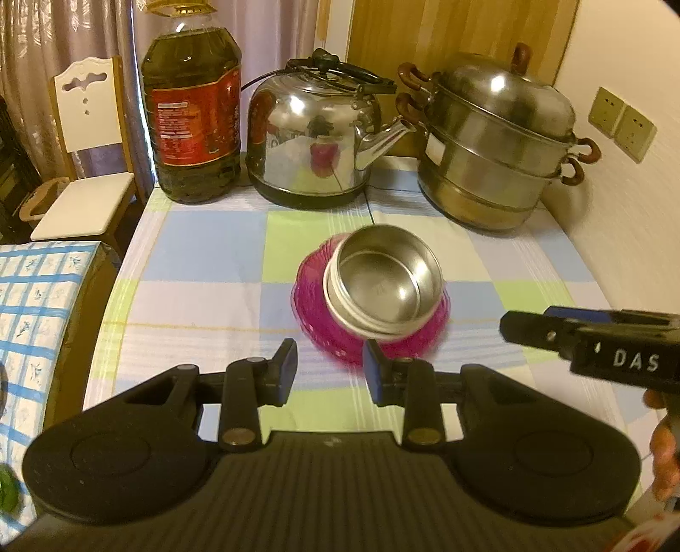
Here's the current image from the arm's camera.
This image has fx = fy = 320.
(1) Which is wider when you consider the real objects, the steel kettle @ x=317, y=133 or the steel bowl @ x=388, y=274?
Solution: steel kettle
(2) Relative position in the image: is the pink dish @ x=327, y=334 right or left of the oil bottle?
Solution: right
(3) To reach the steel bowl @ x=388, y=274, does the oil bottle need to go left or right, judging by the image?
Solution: right
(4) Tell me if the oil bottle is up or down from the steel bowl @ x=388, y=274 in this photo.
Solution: up
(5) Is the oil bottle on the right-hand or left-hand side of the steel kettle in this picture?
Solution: left
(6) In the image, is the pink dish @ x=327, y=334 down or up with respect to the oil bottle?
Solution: down
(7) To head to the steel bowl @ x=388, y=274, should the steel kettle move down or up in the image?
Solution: down
